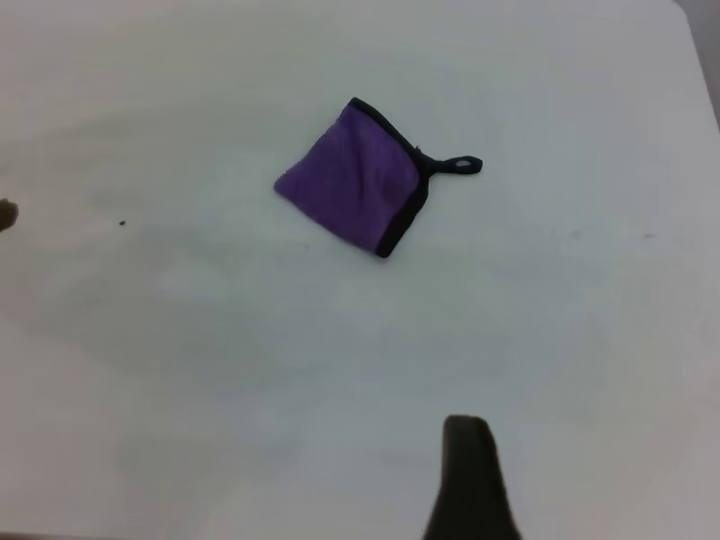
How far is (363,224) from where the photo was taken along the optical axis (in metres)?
0.564

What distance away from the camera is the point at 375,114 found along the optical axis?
0.615 m

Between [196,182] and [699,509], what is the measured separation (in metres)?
0.455

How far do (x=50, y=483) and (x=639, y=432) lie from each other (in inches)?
15.93

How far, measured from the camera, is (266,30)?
0.692 meters

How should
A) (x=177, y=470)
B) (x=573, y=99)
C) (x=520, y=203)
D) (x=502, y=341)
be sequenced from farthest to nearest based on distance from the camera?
(x=573, y=99) > (x=520, y=203) > (x=502, y=341) > (x=177, y=470)

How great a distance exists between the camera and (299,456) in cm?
47.2

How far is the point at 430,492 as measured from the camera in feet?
1.511

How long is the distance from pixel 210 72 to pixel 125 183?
0.148 m

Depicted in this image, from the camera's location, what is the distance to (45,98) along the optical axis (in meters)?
0.639

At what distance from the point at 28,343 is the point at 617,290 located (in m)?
0.451

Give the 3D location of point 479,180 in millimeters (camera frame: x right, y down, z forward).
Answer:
(110, -83, 598)

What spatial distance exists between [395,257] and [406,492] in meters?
0.187

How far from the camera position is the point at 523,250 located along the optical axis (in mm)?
561

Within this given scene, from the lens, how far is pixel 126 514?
0.451 metres

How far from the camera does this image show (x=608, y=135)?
62.6 cm

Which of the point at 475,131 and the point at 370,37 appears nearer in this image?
the point at 475,131

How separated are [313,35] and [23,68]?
28.0cm

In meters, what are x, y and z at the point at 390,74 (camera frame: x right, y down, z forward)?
(0.036, -0.194, 0.663)

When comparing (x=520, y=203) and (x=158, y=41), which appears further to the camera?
(x=158, y=41)

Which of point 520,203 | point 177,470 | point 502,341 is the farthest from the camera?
point 520,203

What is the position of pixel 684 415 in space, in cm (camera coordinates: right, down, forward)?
(23.5, 10.0, 49.1)
